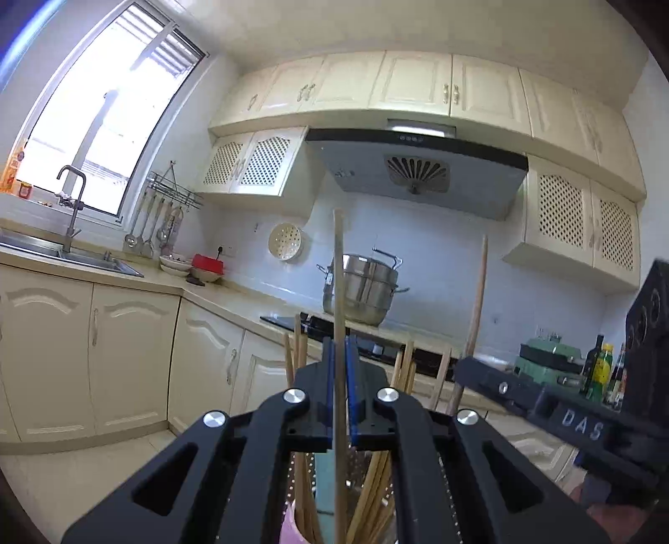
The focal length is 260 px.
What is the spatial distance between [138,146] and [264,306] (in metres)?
1.246

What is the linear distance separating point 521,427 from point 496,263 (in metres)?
0.788

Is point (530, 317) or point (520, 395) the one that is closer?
point (520, 395)

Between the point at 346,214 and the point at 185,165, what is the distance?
1060 mm

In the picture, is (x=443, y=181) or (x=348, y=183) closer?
(x=443, y=181)

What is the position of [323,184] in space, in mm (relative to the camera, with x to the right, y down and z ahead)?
(-80, -561, 1443)

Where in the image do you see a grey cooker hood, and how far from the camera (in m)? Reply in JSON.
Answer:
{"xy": [418, 168], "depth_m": 0.969}

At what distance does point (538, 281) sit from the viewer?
976 mm

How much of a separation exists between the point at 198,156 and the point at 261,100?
0.543 metres

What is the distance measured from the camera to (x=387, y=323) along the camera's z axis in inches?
47.85

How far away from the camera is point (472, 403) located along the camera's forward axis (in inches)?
22.44

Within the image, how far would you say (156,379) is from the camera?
872 mm

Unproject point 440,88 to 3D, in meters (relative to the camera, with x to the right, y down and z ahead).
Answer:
(0.463, -0.848, 0.841)

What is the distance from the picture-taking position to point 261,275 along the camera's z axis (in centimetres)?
150.5

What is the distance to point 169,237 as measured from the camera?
4.345 feet

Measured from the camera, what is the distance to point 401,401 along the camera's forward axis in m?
0.071

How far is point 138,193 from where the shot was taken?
1.057m

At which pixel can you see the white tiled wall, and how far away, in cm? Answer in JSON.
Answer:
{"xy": [439, 268], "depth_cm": 116.6}

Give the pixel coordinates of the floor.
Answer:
(75, 469)

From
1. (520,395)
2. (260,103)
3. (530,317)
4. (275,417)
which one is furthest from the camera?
(260,103)
